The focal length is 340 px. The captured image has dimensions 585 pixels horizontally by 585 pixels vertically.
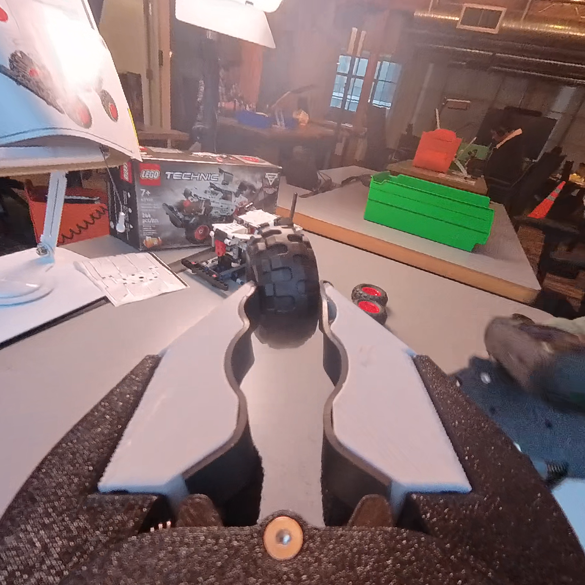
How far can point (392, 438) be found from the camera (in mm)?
70

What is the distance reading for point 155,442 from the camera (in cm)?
6.8

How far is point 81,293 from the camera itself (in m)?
0.424

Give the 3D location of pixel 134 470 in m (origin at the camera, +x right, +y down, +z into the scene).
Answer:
(-0.030, 0.035, 0.063)

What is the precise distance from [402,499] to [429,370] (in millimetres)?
38

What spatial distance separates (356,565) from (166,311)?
16.55 inches

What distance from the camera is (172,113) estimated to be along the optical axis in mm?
4486

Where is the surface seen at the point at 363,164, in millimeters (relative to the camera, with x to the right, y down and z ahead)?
(667, -1175, 3320)

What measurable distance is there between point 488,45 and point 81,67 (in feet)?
22.031

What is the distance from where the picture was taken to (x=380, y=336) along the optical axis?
0.334 feet

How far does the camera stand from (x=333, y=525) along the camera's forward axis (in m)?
0.230

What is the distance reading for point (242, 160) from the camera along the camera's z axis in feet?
2.066

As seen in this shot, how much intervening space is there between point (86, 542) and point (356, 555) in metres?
0.043

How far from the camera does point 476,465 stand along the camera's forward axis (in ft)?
0.210

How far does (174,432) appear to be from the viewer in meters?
0.071

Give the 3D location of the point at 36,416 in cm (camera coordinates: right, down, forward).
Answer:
(-20.6, 10.1, 26.6)
